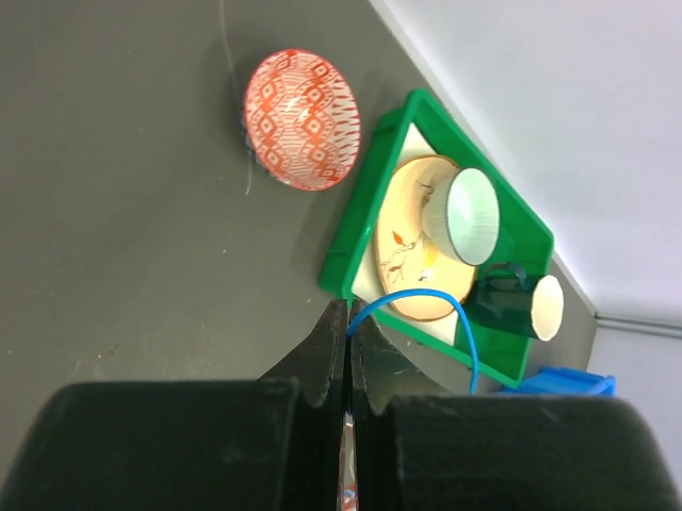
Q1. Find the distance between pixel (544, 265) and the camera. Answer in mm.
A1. 638 mm.

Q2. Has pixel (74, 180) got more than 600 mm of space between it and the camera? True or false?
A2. False.

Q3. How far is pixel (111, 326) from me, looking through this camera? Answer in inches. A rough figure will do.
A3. 12 in.

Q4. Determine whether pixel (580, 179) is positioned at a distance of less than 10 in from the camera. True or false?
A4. False.

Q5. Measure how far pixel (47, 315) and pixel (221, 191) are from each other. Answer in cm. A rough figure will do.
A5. 16 cm.

